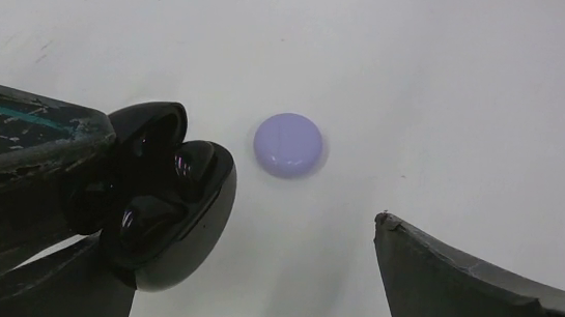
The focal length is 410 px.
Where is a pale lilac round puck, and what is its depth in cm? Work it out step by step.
Position in the image: (288, 144)
Edges: (253, 146), (323, 146)
Size in pixels = 323 − 253 = 70 px
Physical size ≈ 4.9 cm
Distance from the camera = focal length × physical size ÷ size in pixels = 410 × 4.9 ÷ 70 = 28.7 cm
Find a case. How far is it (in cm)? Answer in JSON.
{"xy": [176, 236], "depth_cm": 10.6}
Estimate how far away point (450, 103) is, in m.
0.32
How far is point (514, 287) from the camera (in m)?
0.08
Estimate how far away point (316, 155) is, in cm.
28.0
